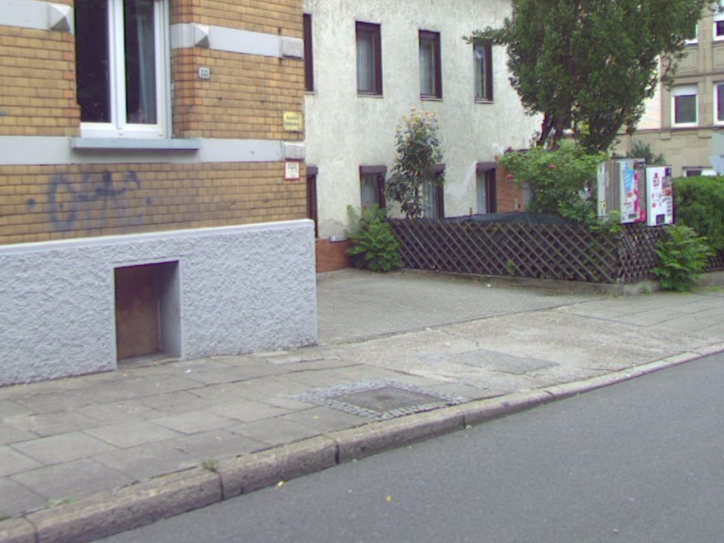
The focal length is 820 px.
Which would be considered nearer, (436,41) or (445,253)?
(445,253)

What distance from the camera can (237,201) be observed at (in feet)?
26.8

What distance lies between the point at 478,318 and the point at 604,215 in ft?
14.7

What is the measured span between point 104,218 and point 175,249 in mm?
791

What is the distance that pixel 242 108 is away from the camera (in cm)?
814

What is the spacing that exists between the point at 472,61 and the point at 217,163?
14.1m

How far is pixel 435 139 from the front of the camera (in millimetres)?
17033

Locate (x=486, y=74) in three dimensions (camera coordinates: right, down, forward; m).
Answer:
(3.14, -4.87, 21.78)

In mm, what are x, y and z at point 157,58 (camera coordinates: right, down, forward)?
(-1947, -1973, 7616)

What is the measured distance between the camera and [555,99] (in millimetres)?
16604

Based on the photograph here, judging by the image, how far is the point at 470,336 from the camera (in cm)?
991

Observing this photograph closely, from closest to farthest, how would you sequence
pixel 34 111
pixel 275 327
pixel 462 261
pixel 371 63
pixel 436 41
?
pixel 34 111 < pixel 275 327 < pixel 462 261 < pixel 371 63 < pixel 436 41

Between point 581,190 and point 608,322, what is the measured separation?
166 inches

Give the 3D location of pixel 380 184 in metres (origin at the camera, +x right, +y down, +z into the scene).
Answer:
(0.38, -1.88, 18.65)

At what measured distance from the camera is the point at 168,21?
7.63 metres

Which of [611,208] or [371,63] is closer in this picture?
[611,208]

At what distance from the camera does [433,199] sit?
17.5 meters

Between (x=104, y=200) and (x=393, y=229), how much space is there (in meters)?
10.9

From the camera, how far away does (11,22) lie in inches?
238

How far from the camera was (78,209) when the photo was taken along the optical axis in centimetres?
666

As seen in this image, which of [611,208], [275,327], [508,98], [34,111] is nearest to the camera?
[34,111]

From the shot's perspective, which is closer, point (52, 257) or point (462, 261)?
point (52, 257)

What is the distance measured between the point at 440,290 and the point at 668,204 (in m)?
4.58
